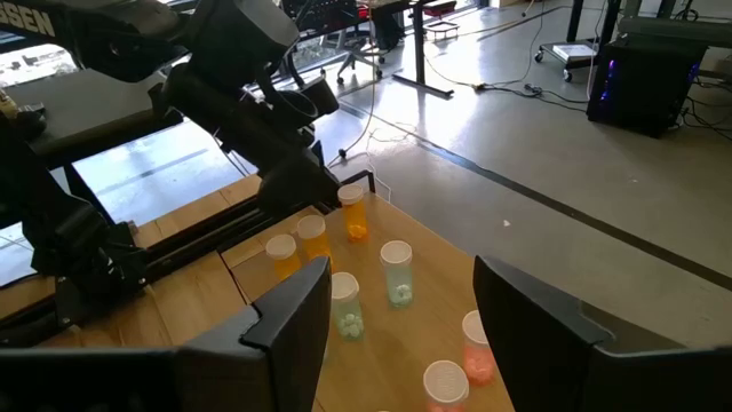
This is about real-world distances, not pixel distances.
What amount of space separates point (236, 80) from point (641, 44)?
8.536ft

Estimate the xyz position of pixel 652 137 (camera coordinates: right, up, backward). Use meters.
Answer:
(1.711, 0.424, -2.254)

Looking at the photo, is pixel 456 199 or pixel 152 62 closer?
pixel 152 62

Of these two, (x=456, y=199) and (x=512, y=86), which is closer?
(x=456, y=199)

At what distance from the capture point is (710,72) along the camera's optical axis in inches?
89.52

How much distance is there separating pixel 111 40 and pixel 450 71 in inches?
135.93

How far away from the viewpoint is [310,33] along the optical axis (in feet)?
7.105

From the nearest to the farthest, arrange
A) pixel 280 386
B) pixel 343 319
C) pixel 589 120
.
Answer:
pixel 280 386 → pixel 343 319 → pixel 589 120

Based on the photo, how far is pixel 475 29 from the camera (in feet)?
14.264

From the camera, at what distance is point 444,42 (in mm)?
4096

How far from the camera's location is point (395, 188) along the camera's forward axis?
217.0cm

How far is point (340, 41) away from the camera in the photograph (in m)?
3.493

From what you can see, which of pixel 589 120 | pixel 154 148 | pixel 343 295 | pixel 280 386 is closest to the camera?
pixel 280 386

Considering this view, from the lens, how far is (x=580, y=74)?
307.4cm

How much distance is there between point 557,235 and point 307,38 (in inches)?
68.42

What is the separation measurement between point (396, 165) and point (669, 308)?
1.513 metres

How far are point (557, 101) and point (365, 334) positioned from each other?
2955 millimetres

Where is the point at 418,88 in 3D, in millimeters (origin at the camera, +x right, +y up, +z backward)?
(387, 1031, -3232)

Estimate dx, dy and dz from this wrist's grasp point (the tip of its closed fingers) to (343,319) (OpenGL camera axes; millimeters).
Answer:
(-35, -74, -196)

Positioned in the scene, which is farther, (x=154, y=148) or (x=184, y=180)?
(x=154, y=148)

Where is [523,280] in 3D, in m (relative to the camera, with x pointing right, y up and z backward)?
(0.035, -0.017, -0.086)

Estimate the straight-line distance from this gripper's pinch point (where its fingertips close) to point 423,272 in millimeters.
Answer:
269

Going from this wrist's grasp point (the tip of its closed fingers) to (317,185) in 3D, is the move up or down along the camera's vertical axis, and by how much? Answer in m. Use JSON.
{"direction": "up", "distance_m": 0.039}

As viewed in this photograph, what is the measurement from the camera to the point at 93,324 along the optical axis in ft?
1.811

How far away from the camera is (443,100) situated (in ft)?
9.816

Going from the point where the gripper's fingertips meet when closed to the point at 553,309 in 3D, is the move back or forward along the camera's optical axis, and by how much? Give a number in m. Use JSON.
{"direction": "back", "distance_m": 0.038}

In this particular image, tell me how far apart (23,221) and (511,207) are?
6.059 ft
